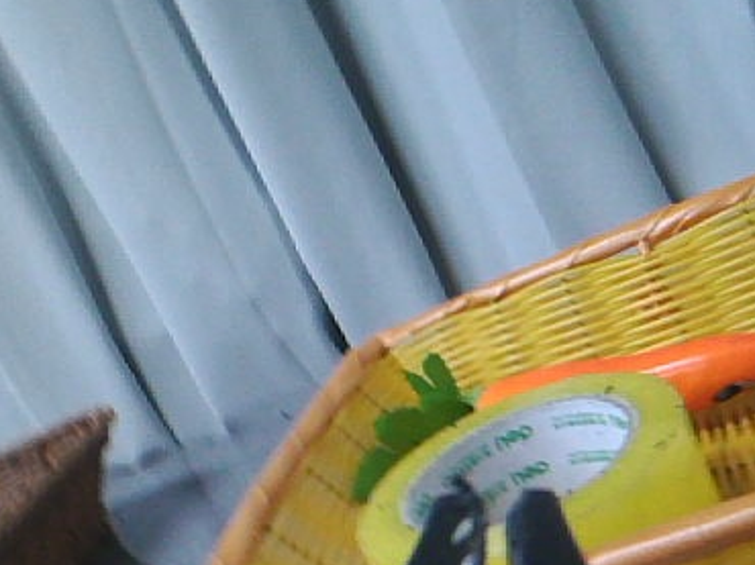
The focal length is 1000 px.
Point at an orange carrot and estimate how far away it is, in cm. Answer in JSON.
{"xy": [707, 364], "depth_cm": 38.8}
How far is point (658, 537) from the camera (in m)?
0.216
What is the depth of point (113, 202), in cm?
65.6
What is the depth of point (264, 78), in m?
0.627
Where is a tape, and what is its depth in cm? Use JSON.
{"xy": [602, 439], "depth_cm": 34.7}
